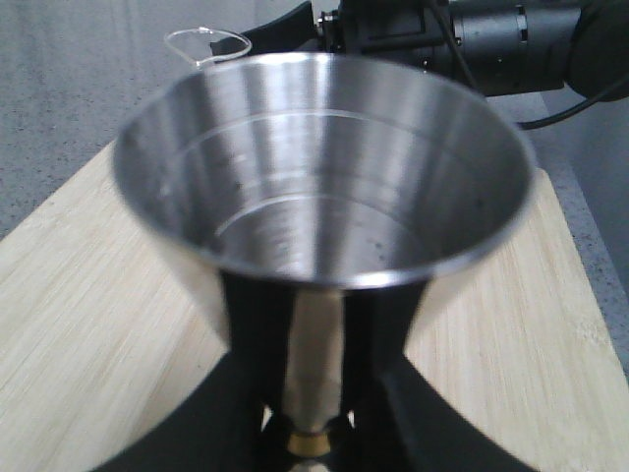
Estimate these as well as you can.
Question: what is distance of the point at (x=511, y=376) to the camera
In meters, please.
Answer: 0.197 meters

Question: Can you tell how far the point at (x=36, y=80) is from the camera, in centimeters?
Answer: 38.9 centimeters

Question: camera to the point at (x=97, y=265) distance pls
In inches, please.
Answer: 8.5 inches

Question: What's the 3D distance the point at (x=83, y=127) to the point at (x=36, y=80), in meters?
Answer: 0.089 meters

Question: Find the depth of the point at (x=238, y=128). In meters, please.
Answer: 0.100 meters

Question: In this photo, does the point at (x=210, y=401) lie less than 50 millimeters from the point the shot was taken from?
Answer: No

